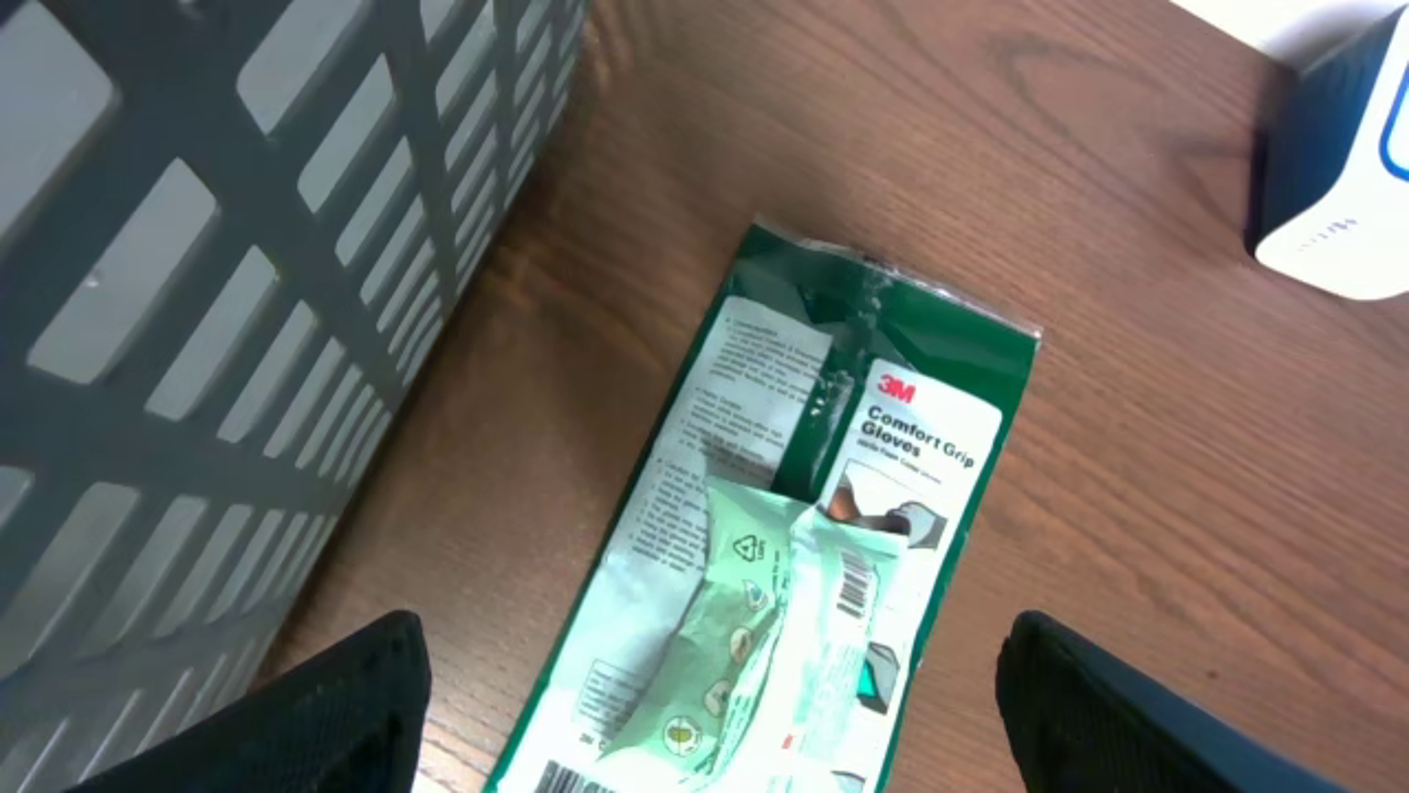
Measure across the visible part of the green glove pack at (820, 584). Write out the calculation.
True size ~ 13.3 cm
Opposite edges: (624, 498), (928, 632)
Size in pixels = sqrt((928 - 624)**2 + (632 - 498)**2) = 332 px
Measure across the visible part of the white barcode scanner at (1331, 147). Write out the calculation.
True size ~ 12.7 cm
Opposite edges: (1331, 53), (1331, 291)
Size in pixels = 291 - 53 = 238 px
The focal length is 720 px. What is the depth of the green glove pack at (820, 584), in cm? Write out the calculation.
Distance = focal length * true size / size in pixels = 720 * 13.3 / 332 = 28.8 cm
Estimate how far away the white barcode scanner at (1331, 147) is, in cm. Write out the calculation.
Distance = focal length * true size / size in pixels = 720 * 12.7 / 238 = 38.4 cm
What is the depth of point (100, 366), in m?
0.079
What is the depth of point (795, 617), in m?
0.239
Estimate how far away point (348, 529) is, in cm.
26.8
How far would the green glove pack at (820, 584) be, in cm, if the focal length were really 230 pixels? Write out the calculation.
Distance = focal length * true size / size in pixels = 230 * 13.3 / 332 = 9.2 cm
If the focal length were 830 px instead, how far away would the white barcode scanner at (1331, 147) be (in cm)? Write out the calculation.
Distance = focal length * true size / size in pixels = 830 * 12.7 / 238 = 44.3 cm
